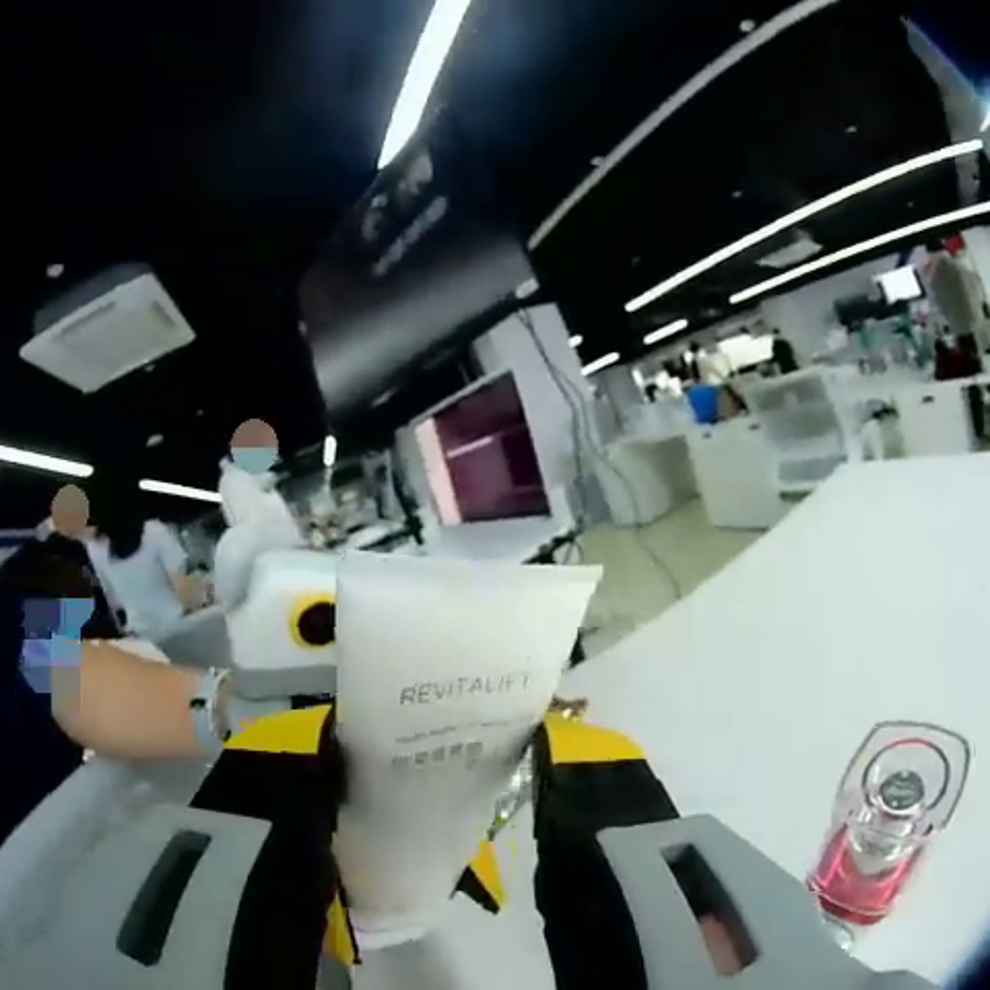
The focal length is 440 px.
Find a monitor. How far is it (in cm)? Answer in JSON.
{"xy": [475, 442], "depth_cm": 71.3}
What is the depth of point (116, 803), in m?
0.18
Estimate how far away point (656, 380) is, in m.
3.97
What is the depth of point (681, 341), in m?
3.85
